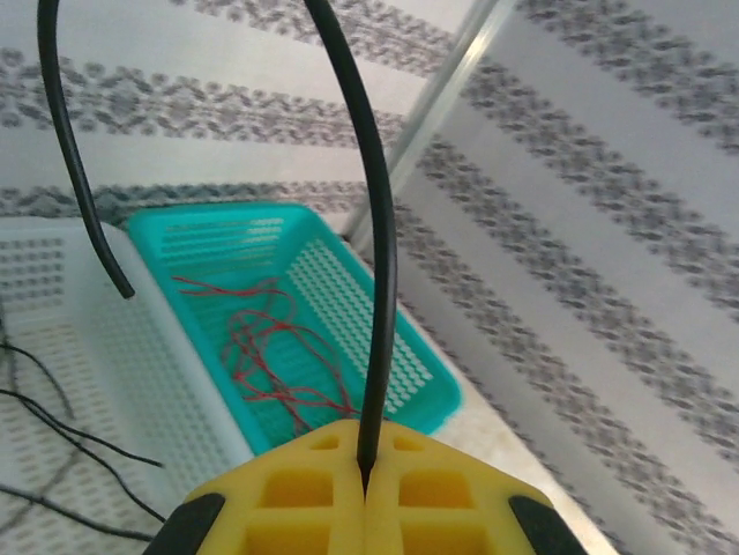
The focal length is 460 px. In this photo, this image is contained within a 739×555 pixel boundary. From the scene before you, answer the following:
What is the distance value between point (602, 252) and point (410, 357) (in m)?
0.308

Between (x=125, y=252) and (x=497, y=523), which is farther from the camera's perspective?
(x=125, y=252)

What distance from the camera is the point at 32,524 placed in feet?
1.102

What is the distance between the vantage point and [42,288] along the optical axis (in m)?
0.436

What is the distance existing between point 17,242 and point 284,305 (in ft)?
1.030

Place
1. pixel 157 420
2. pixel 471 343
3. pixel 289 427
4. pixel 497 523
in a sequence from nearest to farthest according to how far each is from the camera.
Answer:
pixel 497 523 → pixel 157 420 → pixel 289 427 → pixel 471 343

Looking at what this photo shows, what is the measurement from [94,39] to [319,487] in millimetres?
445

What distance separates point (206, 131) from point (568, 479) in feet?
2.360

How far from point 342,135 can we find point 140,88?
305mm

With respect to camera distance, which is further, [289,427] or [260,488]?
[289,427]

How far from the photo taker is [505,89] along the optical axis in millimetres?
662

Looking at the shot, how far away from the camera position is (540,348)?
27.54 inches

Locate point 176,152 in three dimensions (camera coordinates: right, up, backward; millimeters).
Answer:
(-210, 146, -512)

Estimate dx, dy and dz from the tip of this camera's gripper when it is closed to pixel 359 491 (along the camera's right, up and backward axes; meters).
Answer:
(-0.001, 0.004, 0.028)

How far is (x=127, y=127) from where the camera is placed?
1.493ft

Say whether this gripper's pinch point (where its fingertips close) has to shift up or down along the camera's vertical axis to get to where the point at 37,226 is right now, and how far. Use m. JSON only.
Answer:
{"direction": "up", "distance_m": 0.084}

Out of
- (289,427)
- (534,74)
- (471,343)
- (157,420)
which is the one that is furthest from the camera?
(471,343)

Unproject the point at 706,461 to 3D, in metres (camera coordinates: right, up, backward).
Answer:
(0.447, -0.234, -0.583)

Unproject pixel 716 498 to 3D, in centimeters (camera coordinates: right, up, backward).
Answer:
(45.9, -28.1, -58.2)

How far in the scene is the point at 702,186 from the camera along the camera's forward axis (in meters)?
0.534

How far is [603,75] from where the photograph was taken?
57.9 centimetres

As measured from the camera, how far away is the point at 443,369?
1.754 ft

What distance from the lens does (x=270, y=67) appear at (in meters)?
0.510

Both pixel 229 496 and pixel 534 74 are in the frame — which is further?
pixel 534 74

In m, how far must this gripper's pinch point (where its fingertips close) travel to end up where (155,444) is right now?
0.370

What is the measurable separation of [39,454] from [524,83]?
709 mm

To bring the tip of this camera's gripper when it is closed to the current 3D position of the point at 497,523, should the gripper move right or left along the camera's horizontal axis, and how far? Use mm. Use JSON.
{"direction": "right", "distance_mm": 17}
